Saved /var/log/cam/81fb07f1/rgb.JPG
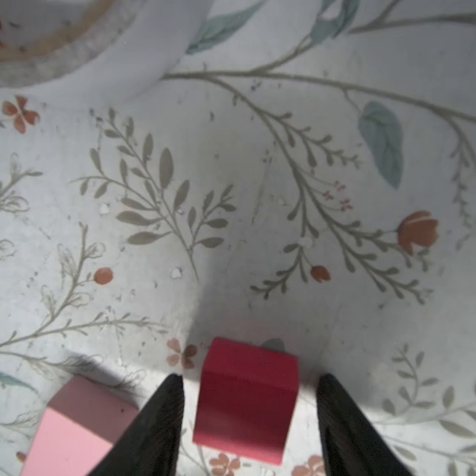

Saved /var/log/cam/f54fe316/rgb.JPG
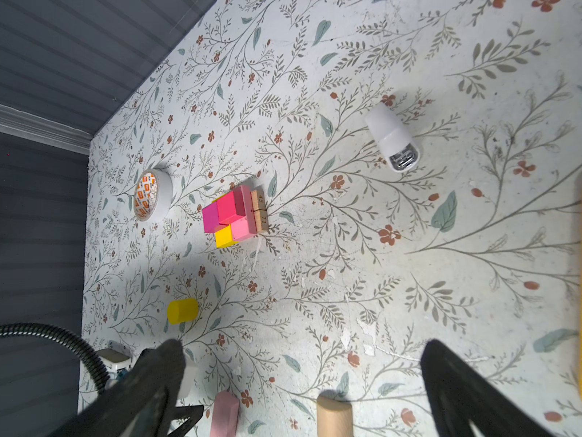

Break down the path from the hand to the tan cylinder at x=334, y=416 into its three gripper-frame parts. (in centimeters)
right by 3.0 cm; down by 16.7 cm; forward by 5.9 cm
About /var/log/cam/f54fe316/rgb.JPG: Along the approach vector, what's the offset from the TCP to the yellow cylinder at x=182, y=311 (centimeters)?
19.0 cm
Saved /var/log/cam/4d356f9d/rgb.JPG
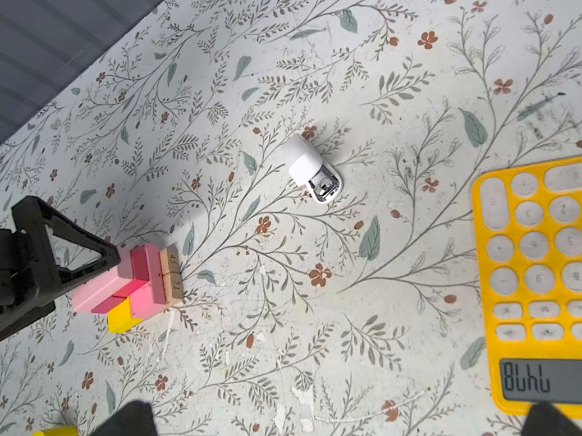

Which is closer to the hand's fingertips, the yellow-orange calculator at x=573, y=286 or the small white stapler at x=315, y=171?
the yellow-orange calculator
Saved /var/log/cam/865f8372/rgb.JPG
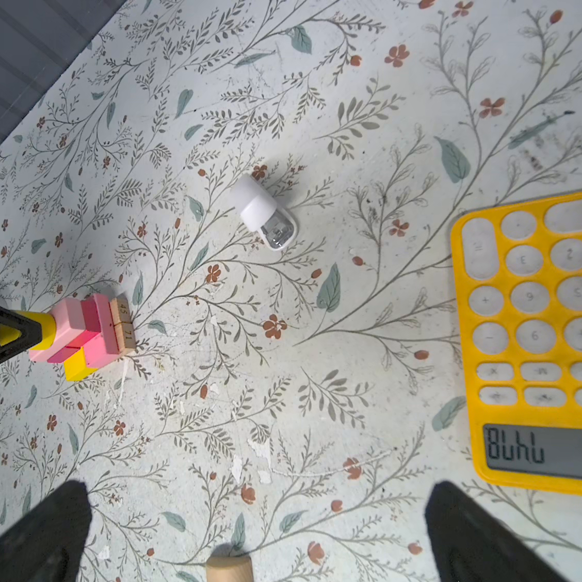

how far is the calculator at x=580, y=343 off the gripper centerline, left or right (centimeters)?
right by 15.8 cm
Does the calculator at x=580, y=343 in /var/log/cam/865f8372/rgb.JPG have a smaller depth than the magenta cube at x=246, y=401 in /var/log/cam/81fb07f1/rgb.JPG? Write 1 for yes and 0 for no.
0
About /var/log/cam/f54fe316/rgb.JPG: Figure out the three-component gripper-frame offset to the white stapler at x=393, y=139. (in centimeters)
right by 7.3 cm; up by 4.9 cm; forward by 13.5 cm
